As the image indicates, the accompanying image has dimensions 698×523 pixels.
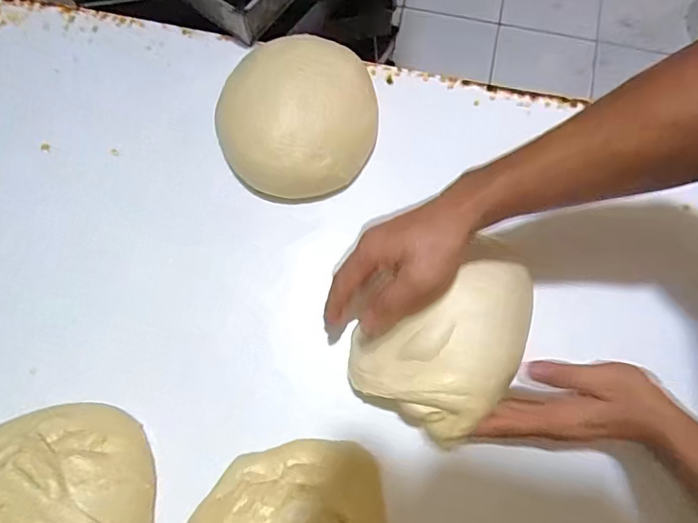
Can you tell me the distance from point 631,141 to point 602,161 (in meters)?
0.021

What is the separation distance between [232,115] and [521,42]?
134.6cm

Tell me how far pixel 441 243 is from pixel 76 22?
0.534m

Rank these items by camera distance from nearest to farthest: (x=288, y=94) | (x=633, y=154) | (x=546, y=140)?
(x=633, y=154), (x=546, y=140), (x=288, y=94)

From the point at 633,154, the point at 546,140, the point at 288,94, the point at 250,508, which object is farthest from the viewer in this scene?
the point at 288,94

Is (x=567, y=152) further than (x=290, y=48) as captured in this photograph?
No

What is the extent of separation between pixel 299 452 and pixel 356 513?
0.249 ft

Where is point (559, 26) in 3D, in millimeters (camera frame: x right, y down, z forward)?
(632, -707, 1553)

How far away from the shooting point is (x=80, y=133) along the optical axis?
0.599 metres

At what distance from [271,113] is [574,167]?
0.296 metres

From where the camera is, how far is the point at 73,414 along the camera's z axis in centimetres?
49.6

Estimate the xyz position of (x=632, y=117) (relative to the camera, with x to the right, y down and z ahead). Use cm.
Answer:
(18.9, -9.6, 34.5)

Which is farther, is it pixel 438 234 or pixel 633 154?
pixel 438 234

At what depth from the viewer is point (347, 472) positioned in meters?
0.491

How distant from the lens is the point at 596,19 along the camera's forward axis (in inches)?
60.69

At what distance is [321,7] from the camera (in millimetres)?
709

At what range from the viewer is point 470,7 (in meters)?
1.690

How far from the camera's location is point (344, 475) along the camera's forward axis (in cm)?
48.8

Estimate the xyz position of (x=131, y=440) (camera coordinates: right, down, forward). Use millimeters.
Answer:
(-208, 171, 495)

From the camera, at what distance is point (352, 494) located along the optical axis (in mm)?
479

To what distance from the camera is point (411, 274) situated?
410mm

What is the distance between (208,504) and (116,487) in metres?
0.084
